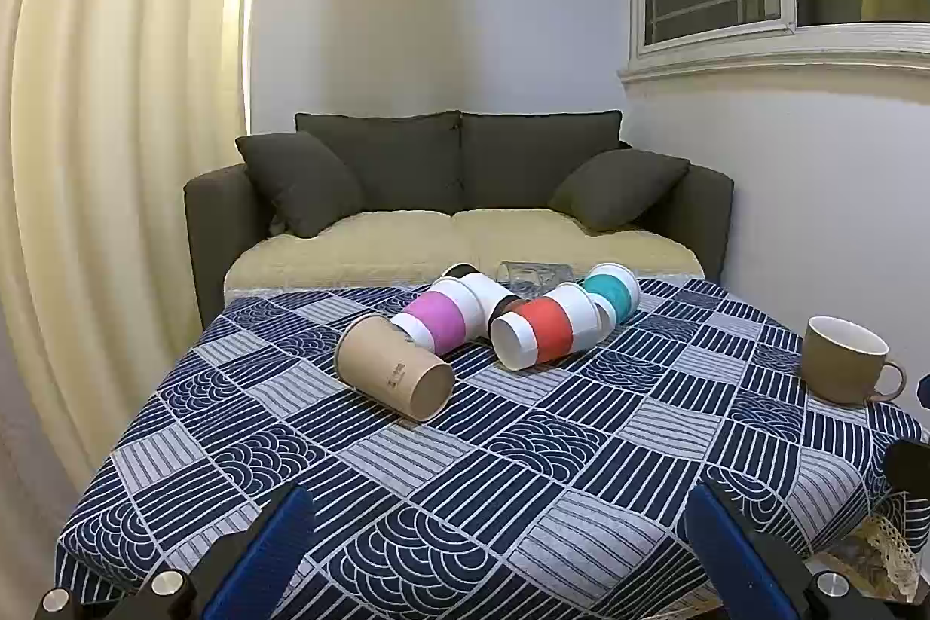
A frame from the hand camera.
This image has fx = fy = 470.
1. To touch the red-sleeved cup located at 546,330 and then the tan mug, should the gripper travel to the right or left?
Right
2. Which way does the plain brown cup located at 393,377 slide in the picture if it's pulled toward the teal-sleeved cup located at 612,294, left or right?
Right
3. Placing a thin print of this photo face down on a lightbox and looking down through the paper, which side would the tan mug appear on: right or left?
Left
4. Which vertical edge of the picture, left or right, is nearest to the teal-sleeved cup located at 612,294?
Right
